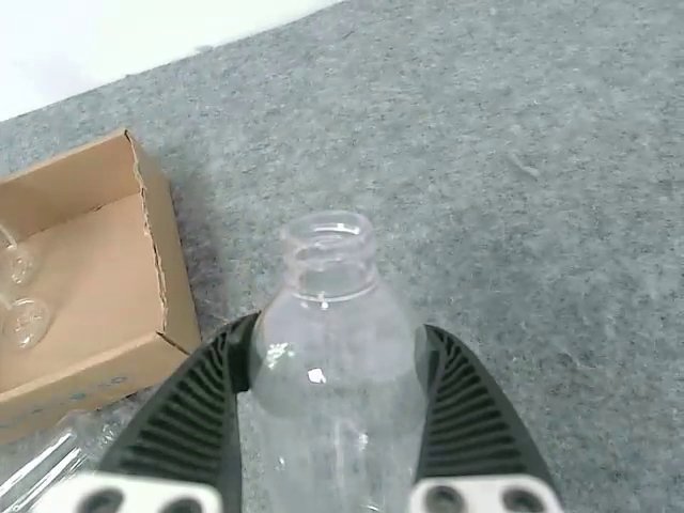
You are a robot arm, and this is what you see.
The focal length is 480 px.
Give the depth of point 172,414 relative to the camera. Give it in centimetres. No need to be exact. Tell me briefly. The distance from the camera to point 172,414 is 9 cm.
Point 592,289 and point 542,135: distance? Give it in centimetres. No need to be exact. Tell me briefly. The vector from point 592,289 to point 542,135 has a length of 10 cm.
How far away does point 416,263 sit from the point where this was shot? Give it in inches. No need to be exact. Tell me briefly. Relative to the camera, point 416,263 sits at a depth of 11 in.
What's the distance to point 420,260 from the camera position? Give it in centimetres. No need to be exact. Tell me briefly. The camera is separated from point 420,260 by 29 cm.
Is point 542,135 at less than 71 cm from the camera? yep
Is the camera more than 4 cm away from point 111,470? yep
